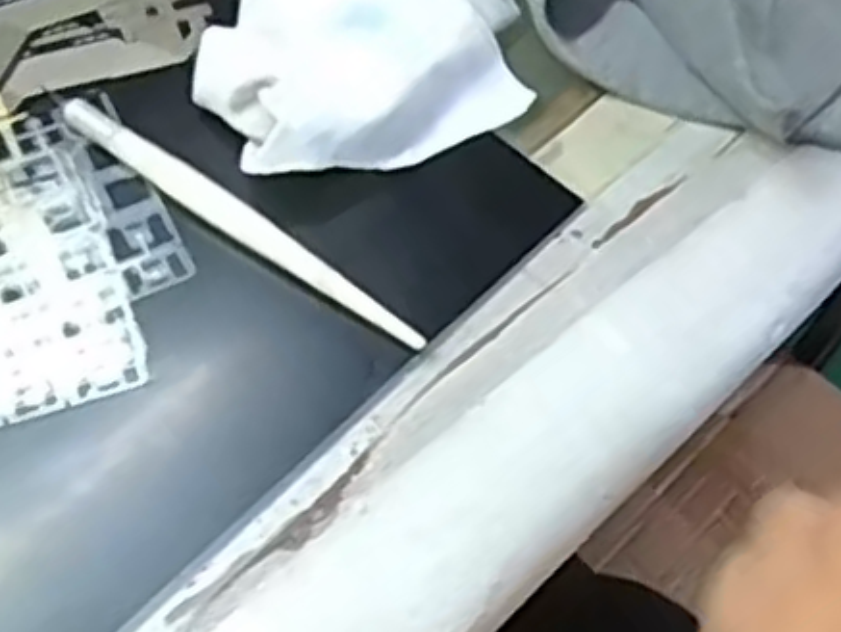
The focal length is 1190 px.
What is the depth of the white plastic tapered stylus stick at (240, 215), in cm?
34.7
